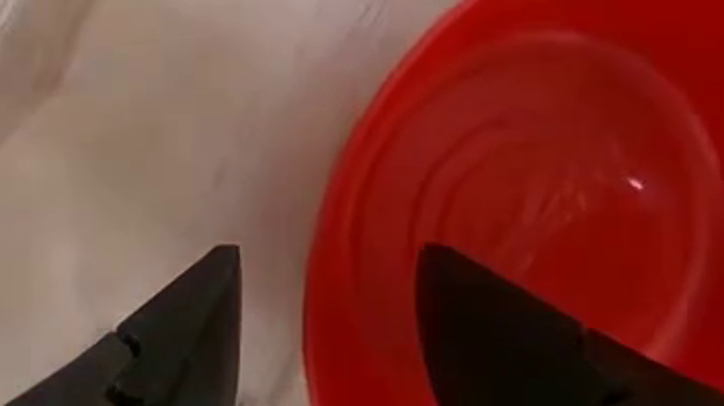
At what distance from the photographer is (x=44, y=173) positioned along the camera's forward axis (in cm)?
12.4

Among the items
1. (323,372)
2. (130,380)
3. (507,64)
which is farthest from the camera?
(507,64)

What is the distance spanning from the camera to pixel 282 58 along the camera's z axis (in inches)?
5.26

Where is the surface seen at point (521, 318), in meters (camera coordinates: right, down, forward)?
(0.018, 0.013, 0.081)

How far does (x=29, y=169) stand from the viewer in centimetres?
12.3

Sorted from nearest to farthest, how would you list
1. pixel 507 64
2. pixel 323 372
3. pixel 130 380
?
pixel 130 380
pixel 323 372
pixel 507 64

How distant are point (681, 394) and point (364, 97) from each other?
0.291ft

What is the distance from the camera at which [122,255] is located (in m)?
0.13

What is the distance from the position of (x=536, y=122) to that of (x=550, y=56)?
0.01m

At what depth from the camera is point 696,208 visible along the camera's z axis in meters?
0.17

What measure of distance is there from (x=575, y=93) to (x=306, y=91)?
0.06 m

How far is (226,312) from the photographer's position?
3.39 inches

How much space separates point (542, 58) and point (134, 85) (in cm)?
8.4

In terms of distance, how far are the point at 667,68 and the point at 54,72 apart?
0.13 meters

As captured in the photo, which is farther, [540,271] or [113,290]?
[540,271]

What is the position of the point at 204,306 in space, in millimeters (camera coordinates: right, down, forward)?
(-19, 13, 81)

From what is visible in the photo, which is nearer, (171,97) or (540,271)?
(171,97)

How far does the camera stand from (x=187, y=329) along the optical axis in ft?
0.24

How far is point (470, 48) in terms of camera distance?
0.446 feet

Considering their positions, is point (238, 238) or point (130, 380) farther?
point (238, 238)

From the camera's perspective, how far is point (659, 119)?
0.16 metres

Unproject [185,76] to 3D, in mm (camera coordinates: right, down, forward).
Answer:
(-35, -25, 129)

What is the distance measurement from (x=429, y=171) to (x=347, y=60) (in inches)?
1.13
